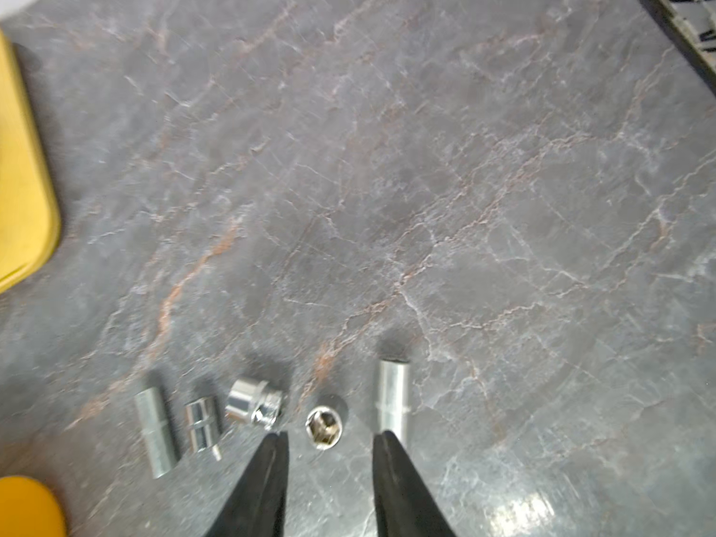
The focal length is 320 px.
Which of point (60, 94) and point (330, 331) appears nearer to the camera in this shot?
point (330, 331)

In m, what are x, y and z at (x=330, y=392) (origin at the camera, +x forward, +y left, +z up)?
(0.190, 0.017, -0.069)

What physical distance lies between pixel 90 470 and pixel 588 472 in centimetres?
29.6

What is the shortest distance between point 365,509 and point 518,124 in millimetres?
226

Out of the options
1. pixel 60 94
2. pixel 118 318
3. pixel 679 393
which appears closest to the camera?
pixel 679 393

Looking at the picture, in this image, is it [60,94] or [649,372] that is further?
[60,94]

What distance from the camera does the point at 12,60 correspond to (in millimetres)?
231

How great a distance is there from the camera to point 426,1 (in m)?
0.215

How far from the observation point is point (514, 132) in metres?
0.199

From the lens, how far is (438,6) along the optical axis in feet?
0.703

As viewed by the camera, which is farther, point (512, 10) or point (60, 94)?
point (60, 94)

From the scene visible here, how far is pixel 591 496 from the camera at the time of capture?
0.567 ft

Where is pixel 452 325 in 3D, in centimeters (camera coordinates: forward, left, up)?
(18.9, -5.3, -3.1)

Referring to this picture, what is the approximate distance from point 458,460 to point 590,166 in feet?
0.557

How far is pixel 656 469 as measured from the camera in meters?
0.172

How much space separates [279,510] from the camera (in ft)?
0.266

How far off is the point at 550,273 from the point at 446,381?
0.263 feet

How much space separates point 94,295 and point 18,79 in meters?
0.178

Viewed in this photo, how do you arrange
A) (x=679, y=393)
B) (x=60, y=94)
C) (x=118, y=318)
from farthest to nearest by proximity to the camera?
(x=60, y=94), (x=118, y=318), (x=679, y=393)

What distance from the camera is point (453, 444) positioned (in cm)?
18.1

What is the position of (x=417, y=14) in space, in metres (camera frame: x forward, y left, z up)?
(0.215, -0.039, 0.157)

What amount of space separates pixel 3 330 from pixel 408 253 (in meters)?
0.301

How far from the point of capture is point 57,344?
21.0cm
